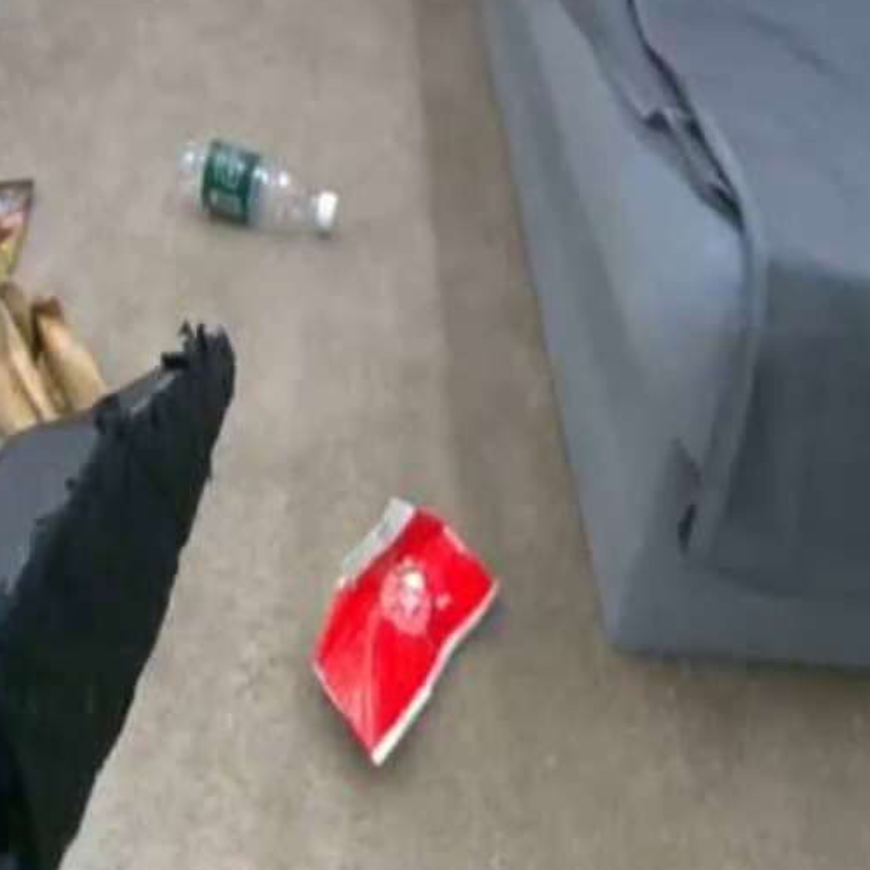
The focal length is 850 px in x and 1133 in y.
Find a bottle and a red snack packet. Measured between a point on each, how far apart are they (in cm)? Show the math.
Bottle: at (228, 180), depth ≈ 93.8 cm
Red snack packet: at (414, 594), depth ≈ 62.7 cm
Difference across the image ≈ 37.4 cm
Depth difference = 93.8 - 62.7 = 31.1 cm
Distance = √(difference across the image² + depth difference²) = √(37.4² + 31.1²) = 48.6 cm
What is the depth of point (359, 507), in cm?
73.0
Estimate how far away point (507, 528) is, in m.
0.752
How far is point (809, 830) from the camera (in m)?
0.621
